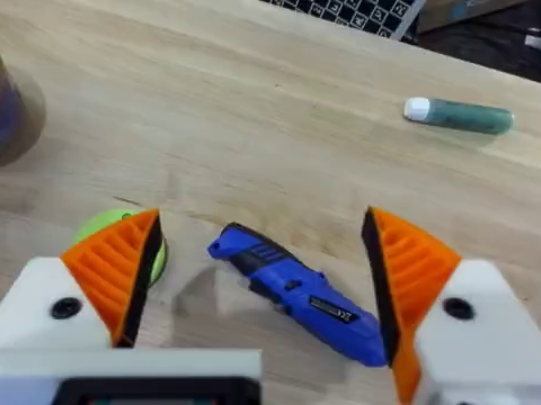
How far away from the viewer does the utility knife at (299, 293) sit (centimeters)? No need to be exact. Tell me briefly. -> Its depth is about 37 centimetres.
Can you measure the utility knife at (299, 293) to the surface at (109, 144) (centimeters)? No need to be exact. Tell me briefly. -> Somewhere around 27 centimetres.
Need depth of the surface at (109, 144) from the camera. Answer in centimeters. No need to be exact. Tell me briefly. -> Looks like 45 centimetres.
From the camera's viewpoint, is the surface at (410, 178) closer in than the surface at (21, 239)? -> no
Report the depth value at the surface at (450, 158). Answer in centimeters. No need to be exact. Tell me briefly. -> Maybe 52 centimetres.
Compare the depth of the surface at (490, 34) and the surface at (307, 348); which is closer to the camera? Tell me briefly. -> The surface at (307, 348), it seems.
